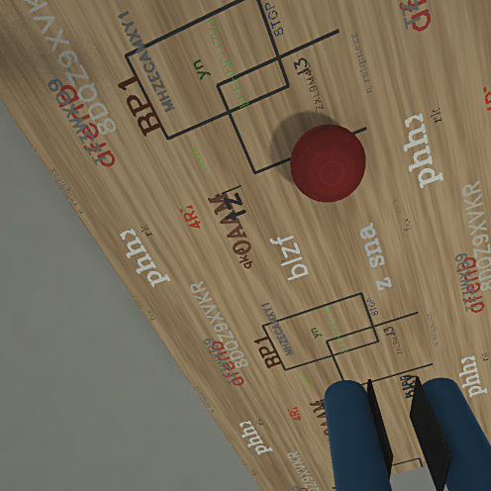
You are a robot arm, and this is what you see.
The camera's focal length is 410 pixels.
**Which side would I find pixel <199, 167> on relative to my fingers, left or right?**
Left

**Pixel <206, 208> is to the right of the end effector, true?**
No

**What left/right and up/down correction puts pixel <222, 148> dead ahead of the jaws? Report lengths in cm. A rough figure will do.**
8 cm left, 1 cm up

